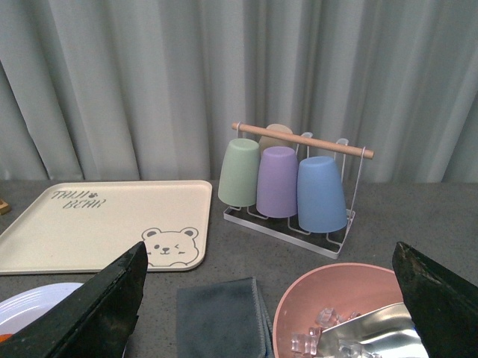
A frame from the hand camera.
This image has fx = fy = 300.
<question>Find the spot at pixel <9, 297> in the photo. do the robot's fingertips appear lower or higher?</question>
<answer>higher</answer>
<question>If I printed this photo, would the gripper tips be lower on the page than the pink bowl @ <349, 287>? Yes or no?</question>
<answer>no</answer>
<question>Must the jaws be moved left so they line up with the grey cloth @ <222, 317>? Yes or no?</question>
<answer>yes</answer>
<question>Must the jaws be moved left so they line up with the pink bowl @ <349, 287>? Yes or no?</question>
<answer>no</answer>
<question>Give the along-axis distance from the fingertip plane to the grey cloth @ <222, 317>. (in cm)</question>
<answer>17.9 cm</answer>
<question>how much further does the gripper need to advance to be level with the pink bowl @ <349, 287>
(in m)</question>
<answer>0.177 m</answer>
